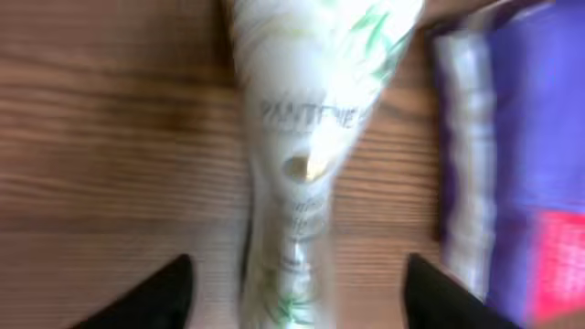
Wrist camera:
(1) how much further does the gripper need to advance to be level with the pouch at 521,164
Answer in centimeters.
Solution: 1.9 centimeters
(2) fingertips to the tube at 306,137, full move in tool frame pls
Answer in centimeters.
Solution: right 0.5 centimeters, up 4.1 centimeters, forward 1.1 centimeters
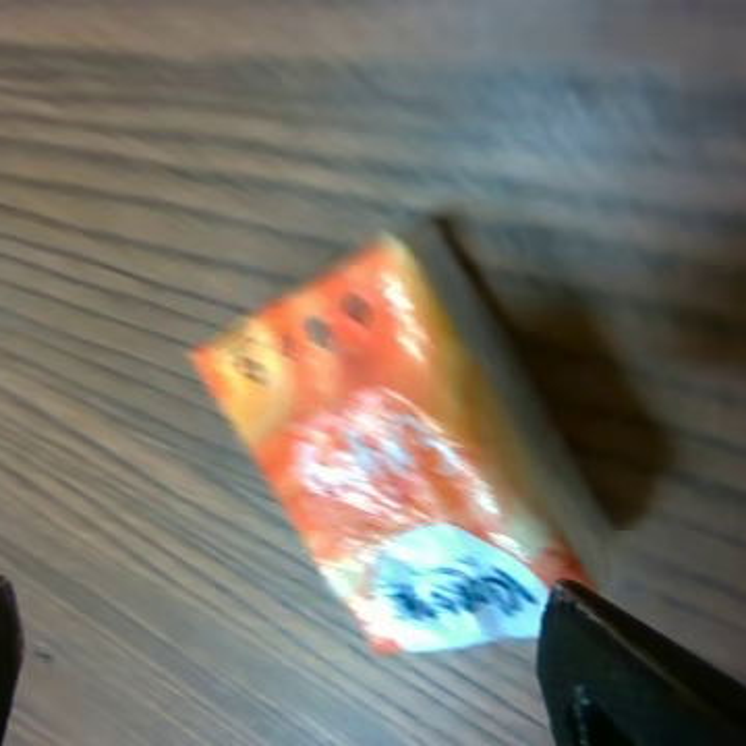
(3) how much further does the gripper need to advance to be level with the orange box at 396,467
Answer in centimeters.
Solution: 2.5 centimeters
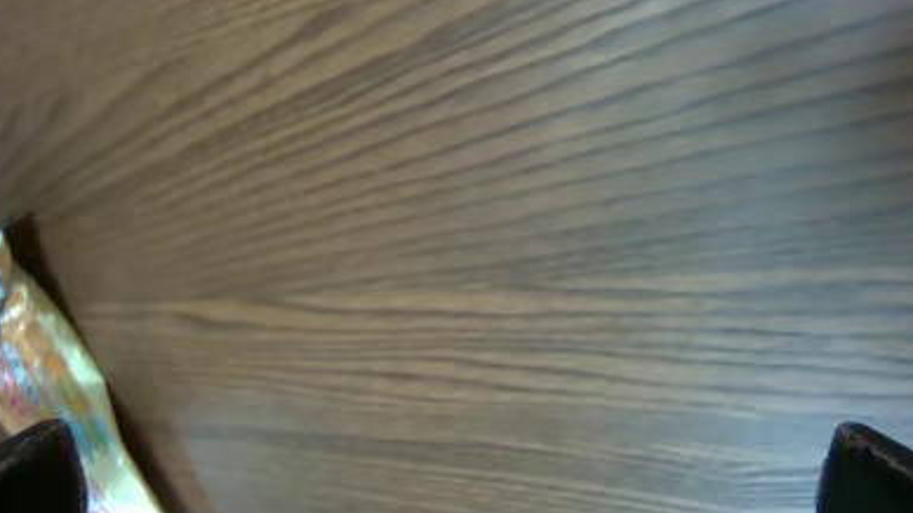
(4) how much further does the gripper need to advance to be level with the packet
Answer in centimeters.
Solution: 27.3 centimeters
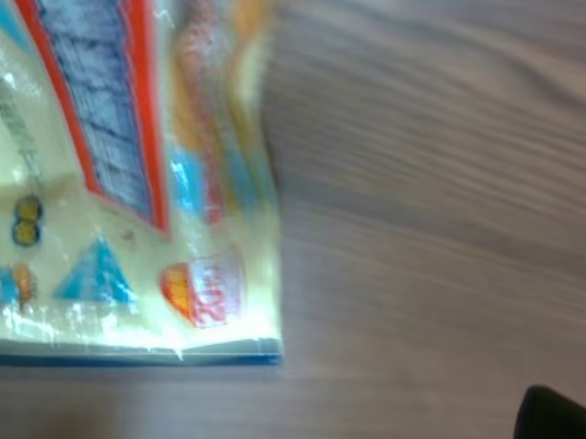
(5) how much further does the gripper need to advance to be level with the packet at 113,172
Answer in centimeters.
Solution: 9.2 centimeters
